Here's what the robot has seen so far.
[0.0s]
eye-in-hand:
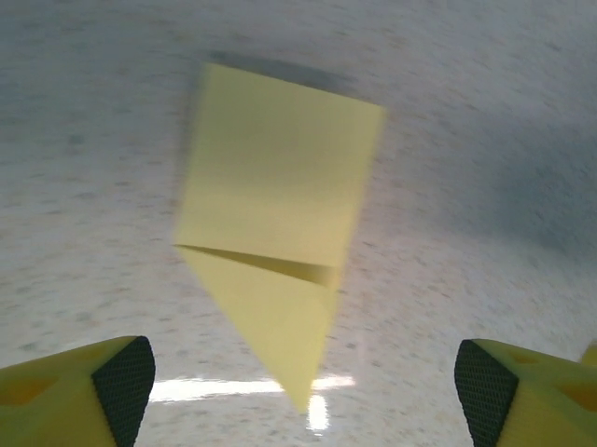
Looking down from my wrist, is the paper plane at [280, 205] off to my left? yes
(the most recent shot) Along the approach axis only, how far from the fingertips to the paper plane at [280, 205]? about 12.1 centimeters
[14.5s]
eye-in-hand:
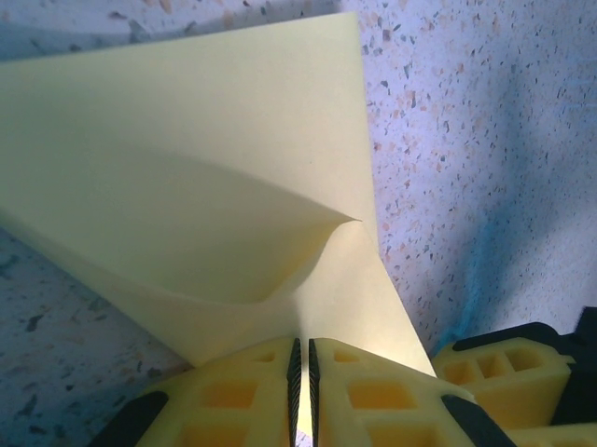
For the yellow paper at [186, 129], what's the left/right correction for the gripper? left 2.1 centimeters
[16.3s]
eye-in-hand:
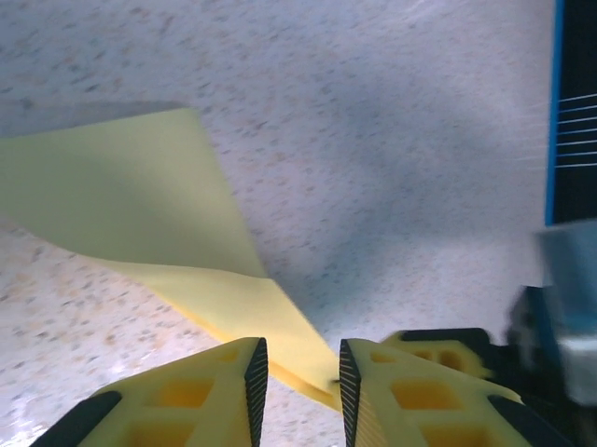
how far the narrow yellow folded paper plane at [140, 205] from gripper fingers about 9.7 centimeters
